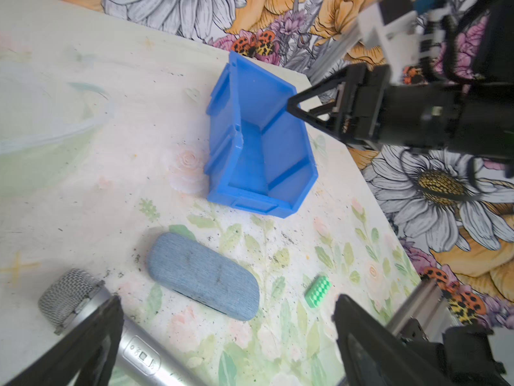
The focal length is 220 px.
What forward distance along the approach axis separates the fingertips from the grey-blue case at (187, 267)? Looks like 13.1 centimeters.
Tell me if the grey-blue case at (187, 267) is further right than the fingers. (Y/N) N
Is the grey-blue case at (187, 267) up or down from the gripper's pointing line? It's down in the gripper's frame.
